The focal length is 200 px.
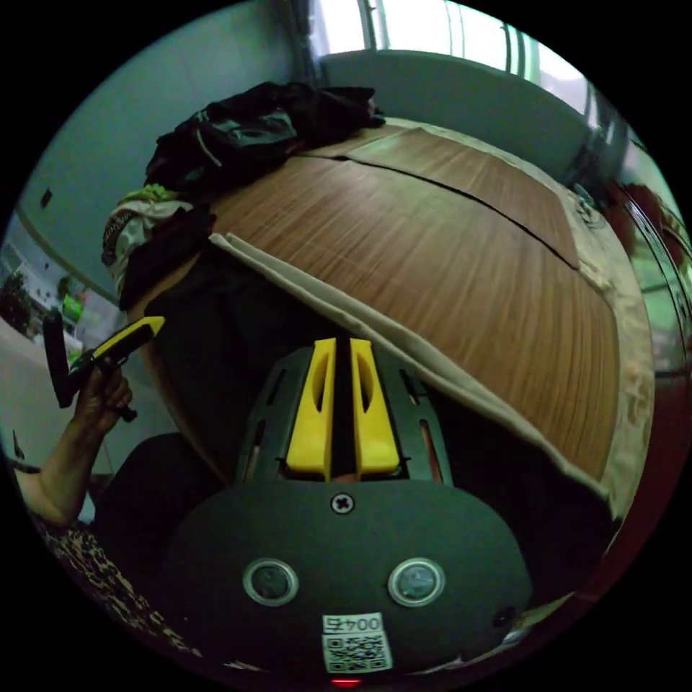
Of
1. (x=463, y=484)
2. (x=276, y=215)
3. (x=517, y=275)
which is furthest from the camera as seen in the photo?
(x=276, y=215)

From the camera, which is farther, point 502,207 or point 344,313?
point 502,207

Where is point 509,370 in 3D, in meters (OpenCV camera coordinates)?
(0.223, 0.026, 0.223)

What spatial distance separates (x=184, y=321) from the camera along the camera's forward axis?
0.269 m

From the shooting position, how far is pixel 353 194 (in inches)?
14.08

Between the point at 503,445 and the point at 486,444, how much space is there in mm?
24

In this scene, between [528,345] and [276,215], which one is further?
[276,215]

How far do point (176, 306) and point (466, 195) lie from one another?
666 mm

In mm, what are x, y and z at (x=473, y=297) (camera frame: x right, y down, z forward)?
(187, -81, 261)

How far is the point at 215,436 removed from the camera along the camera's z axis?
206 mm

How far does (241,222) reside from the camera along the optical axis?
36.1 centimetres

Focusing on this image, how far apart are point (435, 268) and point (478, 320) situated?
4.11 inches

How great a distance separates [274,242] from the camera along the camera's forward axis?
0.325m

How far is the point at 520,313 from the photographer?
24.8cm

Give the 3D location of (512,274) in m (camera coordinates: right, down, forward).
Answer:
(0.294, -0.137, 0.271)

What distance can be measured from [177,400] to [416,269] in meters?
0.416

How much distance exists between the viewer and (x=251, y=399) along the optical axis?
8.56 inches

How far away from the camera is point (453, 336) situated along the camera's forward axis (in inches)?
9.62

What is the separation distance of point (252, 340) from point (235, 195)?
0.506 meters

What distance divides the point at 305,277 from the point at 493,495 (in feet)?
1.256

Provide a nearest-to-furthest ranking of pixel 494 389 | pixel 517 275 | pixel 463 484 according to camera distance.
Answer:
pixel 463 484 → pixel 494 389 → pixel 517 275

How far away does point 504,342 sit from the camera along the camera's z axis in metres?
0.236

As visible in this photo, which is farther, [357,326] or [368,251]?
[368,251]
